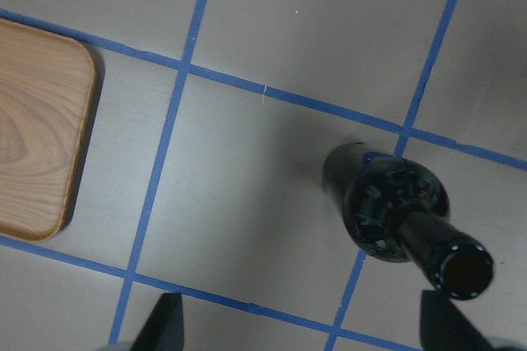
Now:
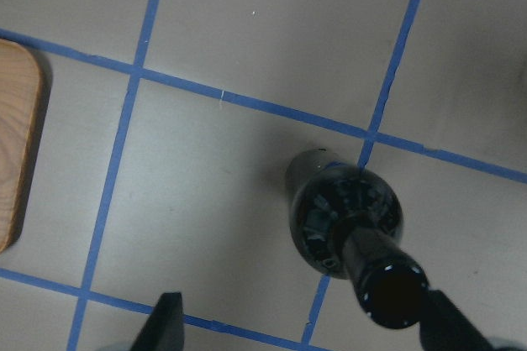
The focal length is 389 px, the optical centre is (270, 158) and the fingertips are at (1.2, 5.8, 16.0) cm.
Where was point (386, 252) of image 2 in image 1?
[450, 234]
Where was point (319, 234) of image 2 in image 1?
[373, 221]
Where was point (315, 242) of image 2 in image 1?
[370, 227]
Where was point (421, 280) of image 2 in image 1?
[485, 258]
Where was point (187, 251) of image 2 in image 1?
[227, 237]
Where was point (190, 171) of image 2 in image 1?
[232, 162]
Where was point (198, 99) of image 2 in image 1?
[242, 94]
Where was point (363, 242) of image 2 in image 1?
[424, 227]
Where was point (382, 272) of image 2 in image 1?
[451, 251]
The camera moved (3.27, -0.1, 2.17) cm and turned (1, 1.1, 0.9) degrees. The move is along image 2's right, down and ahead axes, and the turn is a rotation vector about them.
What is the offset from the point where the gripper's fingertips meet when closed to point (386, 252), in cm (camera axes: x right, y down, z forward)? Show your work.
Match in image 1: (450, 234)
Lens distortion: small
With the camera's turn undone = (450, 234) rotated by (-1, -1.1, -0.9) degrees = (443, 238)
Parallax in x = 443 - 386 = 57 px
Pixels from centre = 443 - 270 = 173 px
Depth = (focal length × move right - pixels from centre × move ahead) / parallax = (389 × 3.27 - 173 × 2.17) / 57 = (1272.03 - 375.41) / 57 = 896.62 / 57 = 15.7 cm
Right of the camera = (x - centre x) × depth / focal length = (386 - 270) × 15.7 / 389 = 4.7 cm
Down from the camera = (y - centre y) × depth / focal length = (252 - 158) × 15.7 / 389 = 3.8 cm
Offset = (right, down, depth) - fingertips = (4.7, 3.8, 15.7) - (1.2, 5.8, 16.0) = (3.5, -2.0, -0.3) cm
Would the fingertips close on that exact spot? no
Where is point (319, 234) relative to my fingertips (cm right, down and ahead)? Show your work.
Match in image 1: (373, 221)
Lens distortion: small
With the camera's turn undone = (373, 221) rotated by (-1, -1.1, -0.9) degrees = (366, 226)
Parallax in x = 366 - 319 = 47 px
Pixels from centre = 366 - 270 = 96 px
Depth = (focal length × move right - pixels from centre × move ahead) / parallax = (389 × 3.27 - 96 × 2.17) / 47 = (1272.03 - 208.32) / 47 = 1063.71 / 47 = 22.6 cm
Right of the camera = (x - centre x) × depth / focal length = (319 - 270) × 22.6 / 389 = 2.8 cm
Down from the camera = (y - centre y) × depth / focal length = (234 - 158) × 22.6 / 389 = 4.4 cm
Offset = (right, down, depth) - fingertips = (2.8, 4.4, 22.6) - (1.2, 5.8, 16.0) = (1.6, -1.4, 6.6) cm
Would the fingertips close on that exact spot? no
